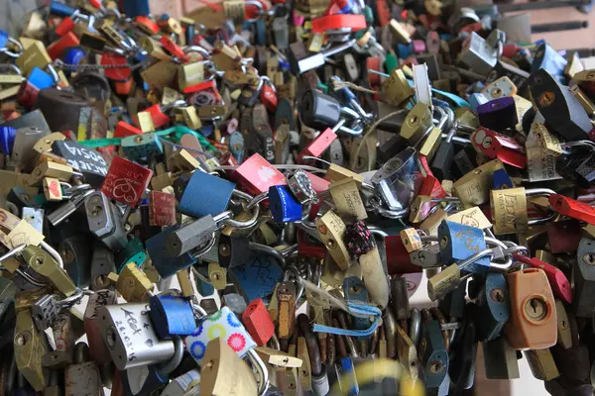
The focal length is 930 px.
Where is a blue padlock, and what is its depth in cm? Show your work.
Pixel: (493, 307)
Edge pixels: (487, 341), (498, 273)
Size in the image = √((498 − 487)² + (341 − 273)²) = 69 px
True size ≈ 4.3 cm
Distance from the camera = focal length × true size / size in the image = 930 × 4.3 / 69 = 58.0 cm
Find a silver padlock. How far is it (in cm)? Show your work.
Pixel: (132, 337)
Edge pixels: (100, 307), (160, 362)
Size in the image = √((160 − 100)² + (362 − 307)²) = 81 px
True size ≈ 4.8 cm
Distance from the camera = focal length × true size / size in the image = 930 × 4.8 / 81 = 55.1 cm
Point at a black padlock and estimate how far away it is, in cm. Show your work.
Pixel: (559, 107)
Edge pixels: (533, 73), (586, 139)
Size in the image = √((586 − 533)² + (139 − 73)²) = 85 px
True size ≈ 5.9 cm
Distance from the camera = focal length × true size / size in the image = 930 × 5.9 / 85 = 64.6 cm
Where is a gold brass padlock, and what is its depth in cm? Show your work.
Pixel: (30, 350)
Edge pixels: (22, 311), (39, 391)
Size in the image = √((39 − 22)² + (391 − 311)²) = 82 px
True size ≈ 5.3 cm
Distance from the camera = focal length × true size / size in the image = 930 × 5.3 / 82 = 60.1 cm
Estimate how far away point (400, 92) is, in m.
0.766
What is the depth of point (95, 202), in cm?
64.4
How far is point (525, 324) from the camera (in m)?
0.575
